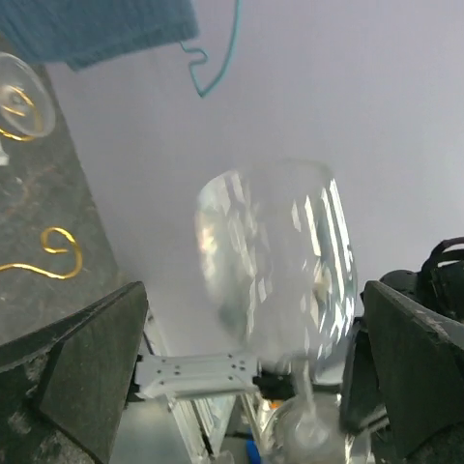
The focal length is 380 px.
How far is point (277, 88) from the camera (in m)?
0.755
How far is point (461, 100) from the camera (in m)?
0.713
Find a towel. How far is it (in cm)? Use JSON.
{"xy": [79, 33], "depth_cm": 47.3}
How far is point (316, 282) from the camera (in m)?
0.185
